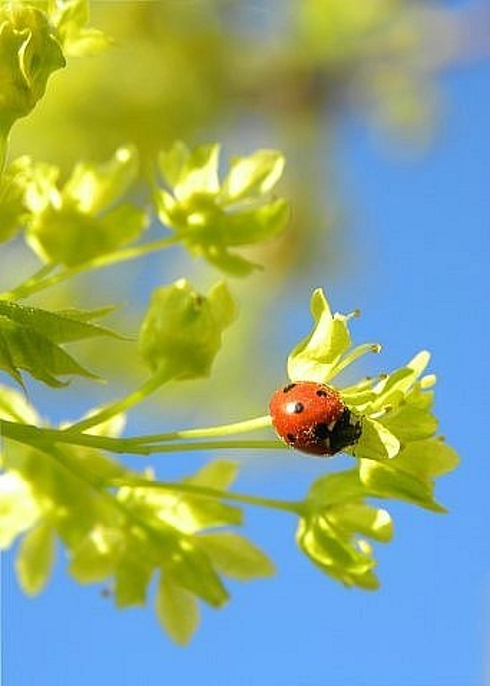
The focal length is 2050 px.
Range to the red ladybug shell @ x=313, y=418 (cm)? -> Around 14.6 cm.
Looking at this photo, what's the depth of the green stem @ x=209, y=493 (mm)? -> 164 mm, roughly.
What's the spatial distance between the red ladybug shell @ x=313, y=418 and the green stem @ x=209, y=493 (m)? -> Straight line: 0.021 m.
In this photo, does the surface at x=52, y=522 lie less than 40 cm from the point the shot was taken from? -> Yes
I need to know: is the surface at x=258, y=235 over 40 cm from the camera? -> No
